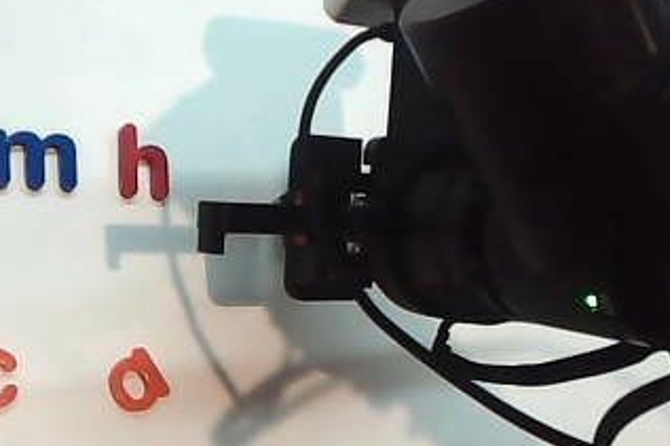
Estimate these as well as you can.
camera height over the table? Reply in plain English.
The camera is at 15.0 in.
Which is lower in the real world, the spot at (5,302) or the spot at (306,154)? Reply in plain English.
The spot at (5,302) is lower.
